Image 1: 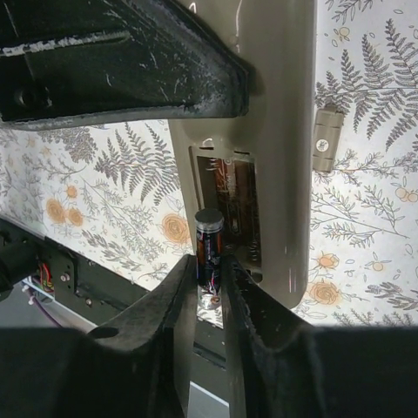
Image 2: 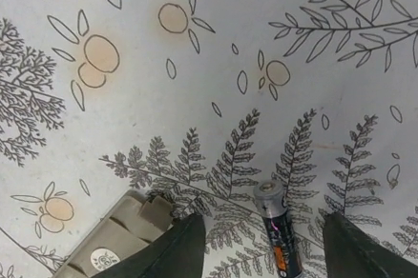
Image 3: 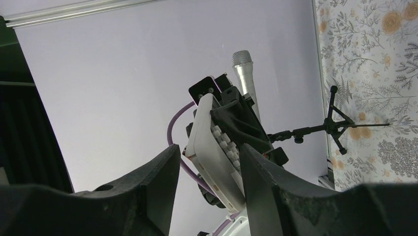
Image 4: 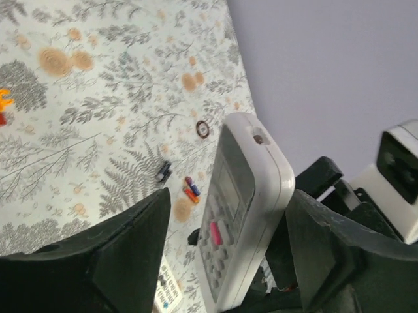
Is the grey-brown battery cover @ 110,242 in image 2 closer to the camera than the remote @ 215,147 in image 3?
No.
